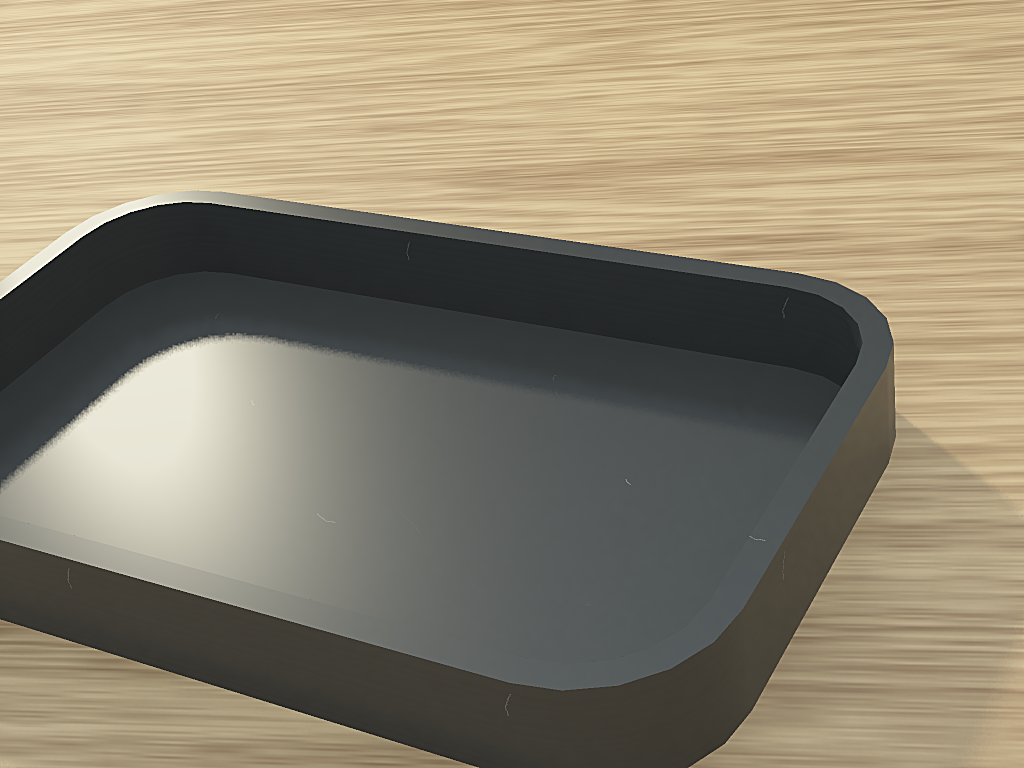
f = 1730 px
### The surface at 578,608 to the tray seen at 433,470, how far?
~61 mm

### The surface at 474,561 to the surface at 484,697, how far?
~61 mm

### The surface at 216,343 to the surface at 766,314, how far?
~146 mm

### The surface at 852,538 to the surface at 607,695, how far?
~84 mm

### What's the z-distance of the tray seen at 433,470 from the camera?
Looks like 393 mm.

